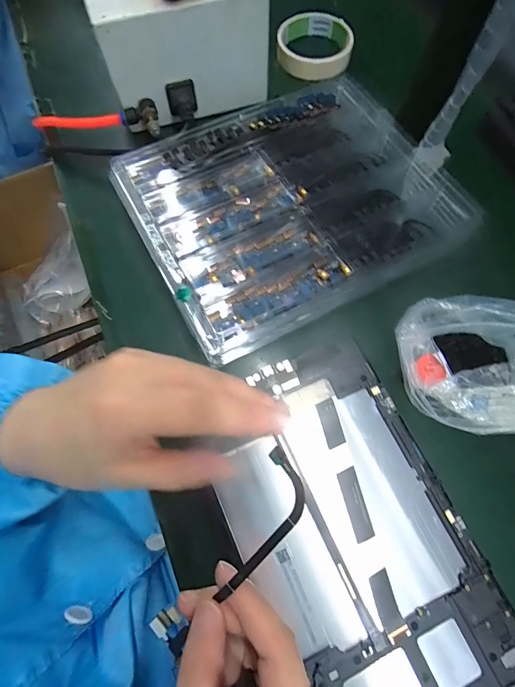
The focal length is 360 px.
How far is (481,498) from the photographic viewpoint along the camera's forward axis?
1.518 feet

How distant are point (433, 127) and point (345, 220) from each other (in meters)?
0.128

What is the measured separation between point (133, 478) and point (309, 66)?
47.6cm

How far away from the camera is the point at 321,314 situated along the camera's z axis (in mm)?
321

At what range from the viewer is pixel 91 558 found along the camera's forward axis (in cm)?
29.8

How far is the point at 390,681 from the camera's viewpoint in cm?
21.7

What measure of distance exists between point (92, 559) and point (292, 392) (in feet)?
0.709

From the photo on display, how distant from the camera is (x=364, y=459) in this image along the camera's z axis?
0.261m

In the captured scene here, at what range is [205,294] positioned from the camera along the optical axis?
0.972 feet

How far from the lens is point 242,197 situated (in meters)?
0.335

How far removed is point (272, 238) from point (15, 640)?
336mm

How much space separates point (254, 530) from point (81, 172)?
389mm

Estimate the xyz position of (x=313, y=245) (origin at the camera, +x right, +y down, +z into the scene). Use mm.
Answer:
(49, -86, 316)

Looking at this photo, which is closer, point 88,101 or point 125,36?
point 125,36

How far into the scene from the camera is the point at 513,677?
216 millimetres

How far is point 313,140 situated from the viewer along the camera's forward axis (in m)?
0.354

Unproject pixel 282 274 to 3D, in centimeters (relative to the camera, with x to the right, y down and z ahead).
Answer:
(2.2, -5.9, 30.8)

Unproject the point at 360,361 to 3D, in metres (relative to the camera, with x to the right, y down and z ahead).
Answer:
(0.079, 0.014, 0.279)

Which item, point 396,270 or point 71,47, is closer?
point 396,270

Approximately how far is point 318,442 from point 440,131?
1.006 ft

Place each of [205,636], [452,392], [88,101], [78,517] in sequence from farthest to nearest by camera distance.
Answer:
[88,101] → [78,517] → [452,392] → [205,636]

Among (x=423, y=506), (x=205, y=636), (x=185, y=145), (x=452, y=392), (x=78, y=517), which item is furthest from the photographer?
(x=185, y=145)

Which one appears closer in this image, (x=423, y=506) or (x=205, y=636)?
(x=205, y=636)
